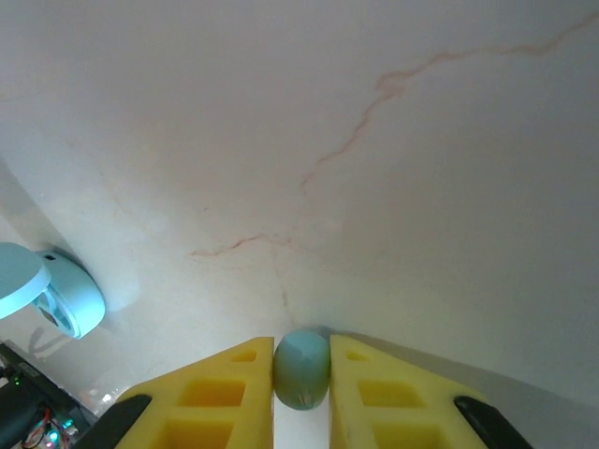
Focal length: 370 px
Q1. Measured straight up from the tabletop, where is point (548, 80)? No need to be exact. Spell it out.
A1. zero centimetres

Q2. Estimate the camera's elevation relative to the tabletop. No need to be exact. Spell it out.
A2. six centimetres

